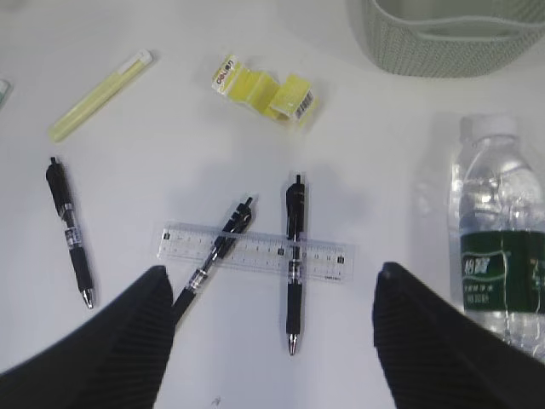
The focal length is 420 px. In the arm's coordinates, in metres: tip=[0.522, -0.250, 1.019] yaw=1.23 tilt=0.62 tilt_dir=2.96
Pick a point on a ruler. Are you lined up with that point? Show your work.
Ruler: pixel (258, 251)
Where the gripper would land if it went straight down: (296, 269)
Gap right in the image ≈ -0.033 m
Gap up in the image ≈ 0.015 m
Image right, in the arm's axes = (cos(yaw), sin(yaw)) = (cos(1.23), sin(1.23)) = (0.334, 0.942)
Image up, in the arm's axes = (-sin(yaw), cos(yaw)) = (-0.942, 0.334)
Move = gap right * image right + gap up * image up = -0.033 * (0.334, 0.942) + 0.015 * (-0.942, 0.334) = (-0.025, -0.026) m
Target = tip + move = (0.522, -0.250) + (-0.025, -0.026) = (0.497, -0.276) m
Length of the move = sqrt((-0.025)^2 + (-0.026)^2) = 0.036 m
Lined up (within 0.02 m)? 0.036 >= 0.02, so no
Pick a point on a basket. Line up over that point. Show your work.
Basket: pixel (445, 38)
Where the gripper would land if it went straight down: (296, 269)
Gap right in the image ≈ 0.114 m
Gap up in the image ≈ 0.169 m
Image right, in the arm's axes = (cos(yaw), sin(yaw)) = (cos(1.23), sin(1.23)) = (0.334, 0.942)
Image up, in the arm's axes = (-sin(yaw), cos(yaw)) = (-0.942, 0.334)
Move = gap right * image right + gap up * image up = 0.114 * (0.334, 0.942) + 0.169 * (-0.942, 0.334) = (-0.121, 0.164) m
Target = tip + move = (0.522, -0.250) + (-0.121, 0.164) = (0.401, -0.086) m
Length of the move = sqrt((-0.121)^2 + 0.164^2) = 0.204 m
Lined up already (within 0.02 m)? 0.204 >= 0.02, so no
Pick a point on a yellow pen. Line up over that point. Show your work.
Yellow pen: pixel (134, 64)
Where the gripper would land if it went straight down: (296, 269)
Gap right in the image ≈ -0.158 m
Gap up in the image ≈ 0.201 m
Image right, in the arm's axes = (cos(yaw), sin(yaw)) = (cos(1.23), sin(1.23)) = (0.334, 0.942)
Image up, in the arm's axes = (-sin(yaw), cos(yaw)) = (-0.942, 0.334)
Move = gap right * image right + gap up * image up = -0.158 * (0.334, 0.942) + 0.201 * (-0.942, 0.334) = (-0.242, -0.082) m
Target = tip + move = (0.522, -0.250) + (-0.242, -0.082) = (0.280, -0.332) m
Length of the move = sqrt((-0.242)^2 + (-0.082)^2) = 0.256 m
Lined up already (within 0.02 m)? 0.256 >= 0.02, so no
